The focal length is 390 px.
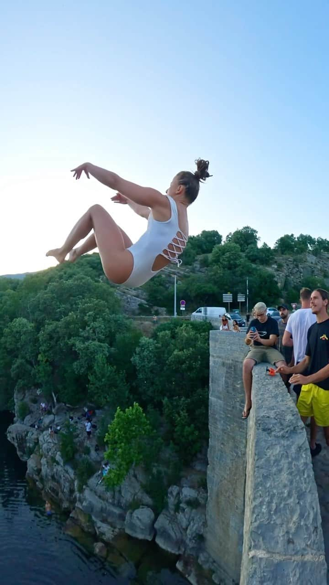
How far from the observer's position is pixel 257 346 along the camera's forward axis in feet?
18.8

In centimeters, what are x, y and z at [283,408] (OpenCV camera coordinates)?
(104, 101, 337)

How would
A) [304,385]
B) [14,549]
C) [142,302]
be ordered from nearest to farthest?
[304,385] → [14,549] → [142,302]

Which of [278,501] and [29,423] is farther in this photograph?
[29,423]

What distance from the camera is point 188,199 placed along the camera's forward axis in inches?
137

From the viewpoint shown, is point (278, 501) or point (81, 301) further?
point (81, 301)

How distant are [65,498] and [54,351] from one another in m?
8.28

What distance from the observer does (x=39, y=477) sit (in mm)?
20906

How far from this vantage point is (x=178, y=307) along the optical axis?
37.9 meters

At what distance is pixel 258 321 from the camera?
5.79 meters

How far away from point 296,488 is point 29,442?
2432 cm

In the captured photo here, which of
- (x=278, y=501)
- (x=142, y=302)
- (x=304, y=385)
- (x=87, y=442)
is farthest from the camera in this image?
(x=142, y=302)

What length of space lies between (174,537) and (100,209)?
15.9 m

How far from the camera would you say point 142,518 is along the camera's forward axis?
16.0 m

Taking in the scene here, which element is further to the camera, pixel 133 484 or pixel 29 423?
pixel 29 423

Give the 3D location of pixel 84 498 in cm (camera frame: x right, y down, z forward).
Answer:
(-363, 938, 1762)

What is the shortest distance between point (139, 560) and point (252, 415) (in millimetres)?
14702

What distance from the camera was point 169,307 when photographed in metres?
37.3

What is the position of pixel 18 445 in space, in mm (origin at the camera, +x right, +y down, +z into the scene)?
(-9338, 9777, 24734)

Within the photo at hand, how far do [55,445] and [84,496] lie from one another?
393 centimetres

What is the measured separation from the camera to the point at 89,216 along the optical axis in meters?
3.33

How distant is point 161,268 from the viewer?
3752 mm

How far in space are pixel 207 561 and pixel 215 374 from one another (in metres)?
6.71
